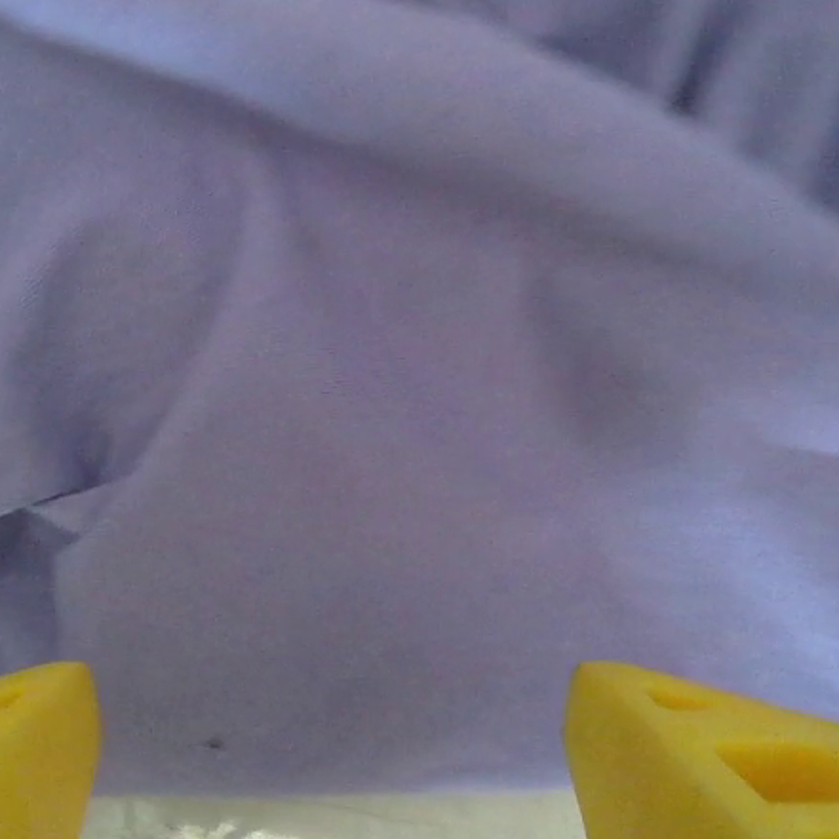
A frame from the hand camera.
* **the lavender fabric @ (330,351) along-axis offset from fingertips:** 0.068 m
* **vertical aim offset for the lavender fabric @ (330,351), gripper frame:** up 0.020 m
